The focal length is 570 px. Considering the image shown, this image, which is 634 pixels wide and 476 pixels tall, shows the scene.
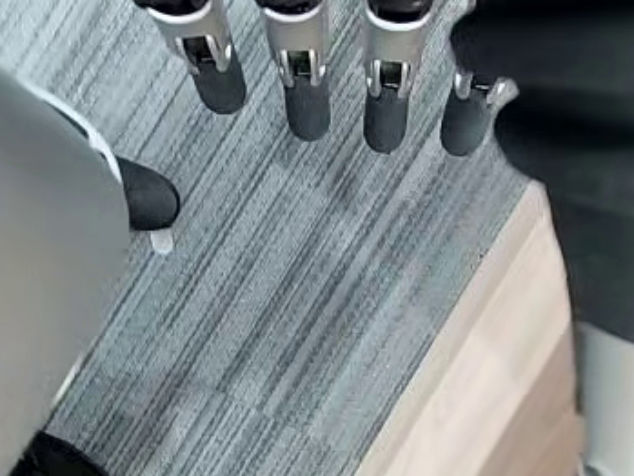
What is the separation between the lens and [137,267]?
617mm

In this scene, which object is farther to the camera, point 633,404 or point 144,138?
point 144,138

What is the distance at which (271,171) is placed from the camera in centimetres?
63.8

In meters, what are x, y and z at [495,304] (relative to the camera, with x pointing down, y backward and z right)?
(0.075, -0.630, 0.203)

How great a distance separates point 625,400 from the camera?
0.221 ft

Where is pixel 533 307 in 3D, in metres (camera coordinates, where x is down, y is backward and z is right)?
(0.080, -0.639, 0.250)

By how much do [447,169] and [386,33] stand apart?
55.2cm

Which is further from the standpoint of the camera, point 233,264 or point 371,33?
point 233,264

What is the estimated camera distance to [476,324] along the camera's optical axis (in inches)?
24.72

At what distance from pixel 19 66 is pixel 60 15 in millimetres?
64

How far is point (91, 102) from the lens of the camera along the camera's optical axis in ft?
1.960

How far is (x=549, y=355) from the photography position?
649 mm

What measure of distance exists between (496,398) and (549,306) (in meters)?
0.123

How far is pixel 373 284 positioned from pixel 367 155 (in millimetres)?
150

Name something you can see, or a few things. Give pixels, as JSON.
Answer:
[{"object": "grey carpet", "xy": [280, 286]}]

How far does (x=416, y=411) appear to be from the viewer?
63.7 centimetres

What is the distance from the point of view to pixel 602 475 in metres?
0.076
